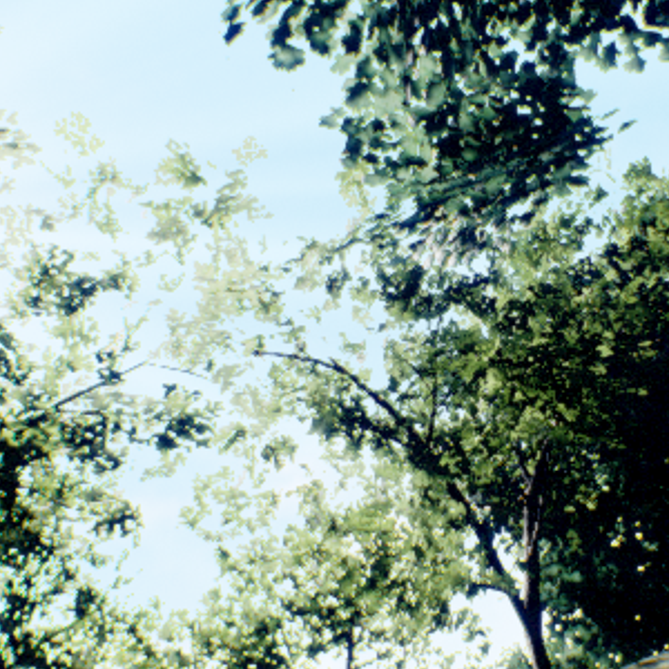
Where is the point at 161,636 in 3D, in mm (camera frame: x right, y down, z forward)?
(-11650, 21873, 54644)

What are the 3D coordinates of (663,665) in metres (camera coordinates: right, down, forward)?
(21.62, 21.81, 42.86)

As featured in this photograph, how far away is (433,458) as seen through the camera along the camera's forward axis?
2127 centimetres

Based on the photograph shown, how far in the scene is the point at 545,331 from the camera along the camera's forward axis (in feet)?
79.6

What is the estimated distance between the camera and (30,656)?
66.6ft

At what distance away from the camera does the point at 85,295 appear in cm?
1721

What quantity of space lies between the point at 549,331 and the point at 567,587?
684 inches

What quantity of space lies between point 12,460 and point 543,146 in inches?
560

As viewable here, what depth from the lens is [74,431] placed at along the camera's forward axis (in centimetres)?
1689

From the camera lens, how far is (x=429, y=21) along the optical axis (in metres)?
6.20

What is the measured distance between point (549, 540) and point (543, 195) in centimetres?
3166

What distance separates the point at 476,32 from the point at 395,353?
625 inches

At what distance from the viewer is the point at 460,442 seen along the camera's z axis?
1053 inches

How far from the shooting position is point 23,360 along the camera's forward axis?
60.3 feet

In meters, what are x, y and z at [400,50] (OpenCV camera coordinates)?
(0.60, -2.33, 5.93)

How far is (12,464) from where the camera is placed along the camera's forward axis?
19373mm
